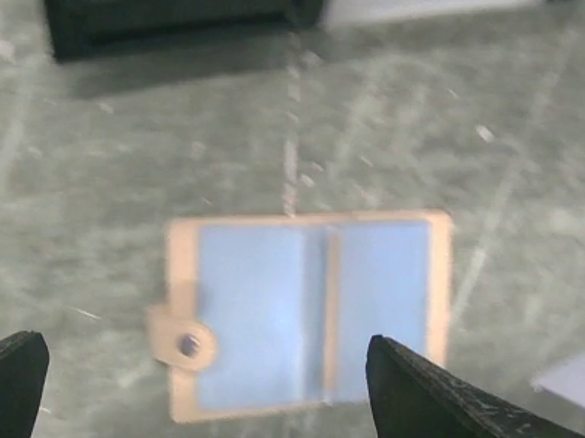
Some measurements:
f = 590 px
What is the depth value of the spot at pixel (342, 3)? -> 0.269m.
From where this photo was taken, how far away is the spot at pixel (445, 346)? -> 0.345m.
which one is more distant the spot at pixel (11, 72) or the spot at pixel (220, 355) -> The spot at pixel (220, 355).
What distance separates the spot at pixel (85, 380) from the camera? -> 0.270m.
Give the 3D distance separating the spot at pixel (445, 346) and the spot at pixel (345, 8). -> 0.194m.
How far does the spot at pixel (345, 8) lie from the point of view of this shot? -> 0.271m.
